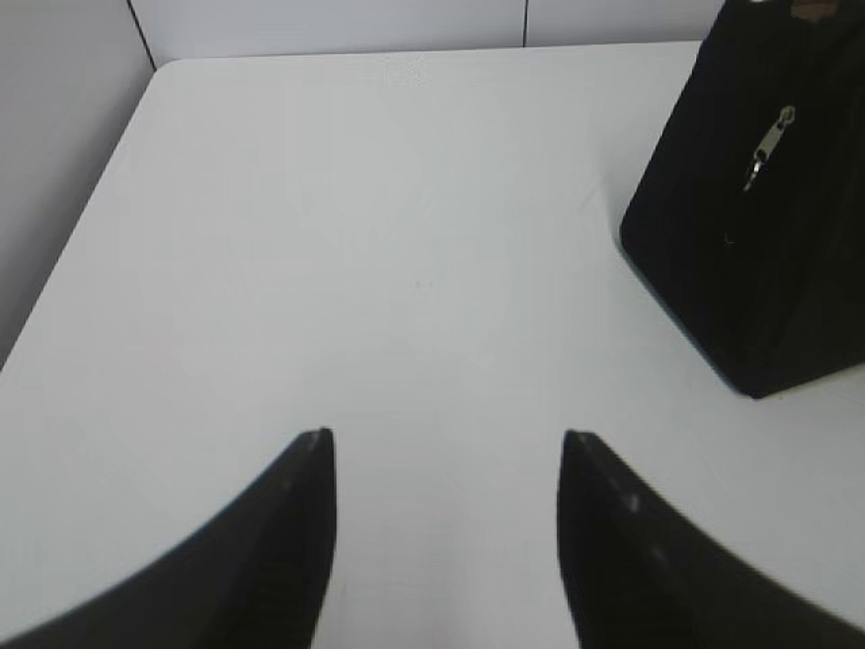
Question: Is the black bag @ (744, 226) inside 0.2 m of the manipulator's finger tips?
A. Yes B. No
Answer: B

